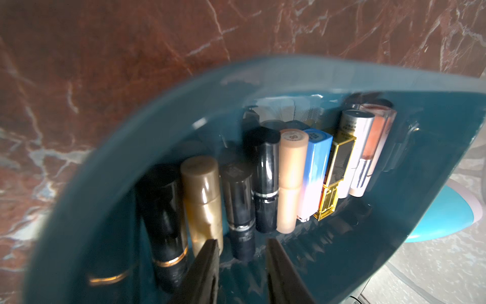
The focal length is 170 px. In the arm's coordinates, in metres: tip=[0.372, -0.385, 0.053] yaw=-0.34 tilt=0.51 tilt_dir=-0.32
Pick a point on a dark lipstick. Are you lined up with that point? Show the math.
Dark lipstick: at (240, 210)
Spot straight below the gripper: (226, 219)
Gap right in the picture ~ 0.008 m
Gap up in the picture ~ 0.006 m
Picture right, in the arm's axes = (cos(yaw), sin(yaw)) = (cos(-0.34), sin(-0.34)) = (0.943, -0.333)
Picture up, in the arm's axes = (-sin(yaw), cos(yaw)) = (0.333, 0.943)
Move = gap right * picture right + gap up * picture up = 0.008 * (0.943, -0.333) + 0.006 * (0.333, 0.943) = (0.010, 0.003) m
New position = tip + move = (0.372, -0.385) + (0.010, 0.003) = (0.382, -0.382) m
Length of the move = sqrt(0.010**2 + 0.003**2) = 0.010 m
Lined up (within 0.02 m)? 0.010 < 0.02, so yes
